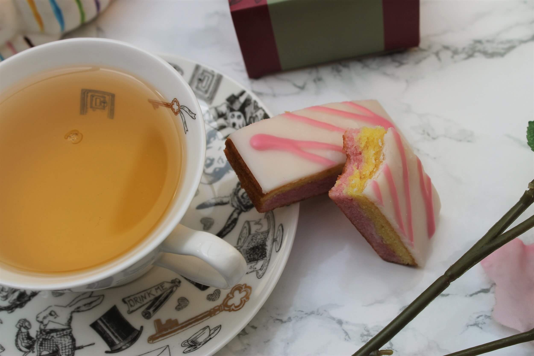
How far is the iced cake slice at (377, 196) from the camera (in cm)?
51.5
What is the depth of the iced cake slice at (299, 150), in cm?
52.4
